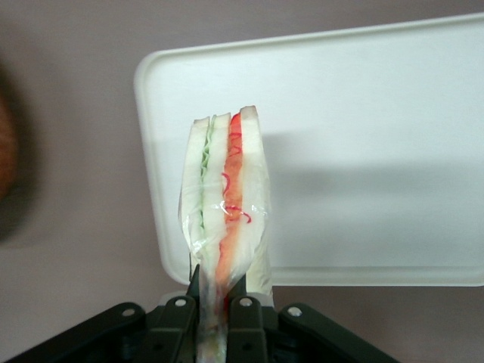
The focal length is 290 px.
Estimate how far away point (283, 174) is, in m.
0.32
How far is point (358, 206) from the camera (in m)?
0.32
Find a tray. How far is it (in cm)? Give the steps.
Position in the image: (362, 113)
Edge pixels: (309, 34), (309, 284)
Apparent span = 284 - 34 = 250 px
Actual span ~ 27.0 cm
Distance from the camera = focal length * actual span / apparent span = 290 * 27.0 / 250 = 31.3 cm
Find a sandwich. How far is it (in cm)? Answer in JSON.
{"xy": [224, 205], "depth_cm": 15.6}
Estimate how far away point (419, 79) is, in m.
0.28
